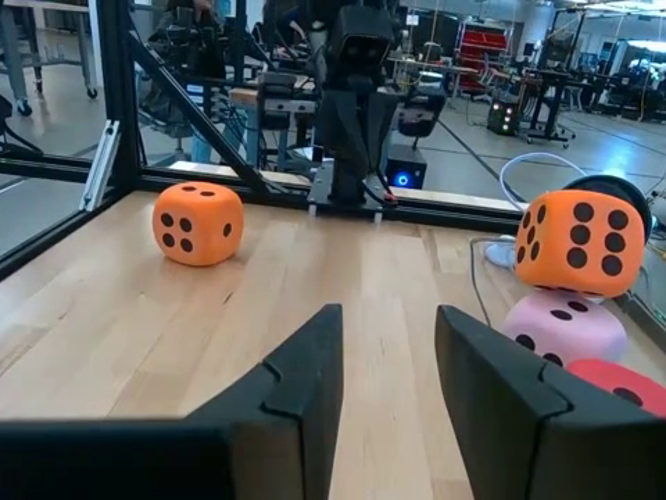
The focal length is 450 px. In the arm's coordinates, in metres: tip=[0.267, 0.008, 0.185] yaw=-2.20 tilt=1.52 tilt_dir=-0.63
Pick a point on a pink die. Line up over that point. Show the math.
Pink die: pixel (557, 324)
Where the gripper would land: below the picture
Offset right in the picture ~ 0.164 m
Offset up in the picture ~ 0.207 m
Picture right, in the arm's axes = (cos(yaw), sin(yaw)) = (cos(-2.20), sin(-2.20)) = (-0.589, -0.808)
Picture up, in the arm's axes = (-sin(yaw), cos(yaw)) = (0.808, -0.589)
Move = offset right * picture right + offset up * picture up = 0.164 * (-0.589, -0.808) + 0.207 * (0.808, -0.589) = (0.071, -0.254) m
Goal = tip + move = (0.267, 0.008) + (0.071, -0.254) = (0.338, -0.246) m
Length of the move = sqrt(0.071**2 + (-0.254)**2) = 0.264 m
Lined up before the move (within 0.02 m)? 0.264 >= 0.02, so no
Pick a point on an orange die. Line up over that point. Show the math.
Orange die: pixel (199, 209)
Where the gripper would land: below the picture
Offset right in the picture ~ -0.170 m
Offset up in the picture ~ 0.381 m
Picture right, in the arm's axes = (cos(yaw), sin(yaw)) = (cos(-2.20), sin(-2.20)) = (-0.589, -0.808)
Picture up, in the arm's axes = (-sin(yaw), cos(yaw)) = (0.808, -0.589)
Move = offset right * picture right + offset up * picture up = -0.170 * (-0.589, -0.808) + 0.381 * (0.808, -0.589) = (0.408, -0.087) m
Goal = tip + move = (0.267, 0.008) + (0.408, -0.087) = (0.675, -0.079) m
Length of the move = sqrt(0.408**2 + (-0.087)**2) = 0.417 m
Lined up before the move (within 0.02 m)? 0.417 >= 0.02, so no
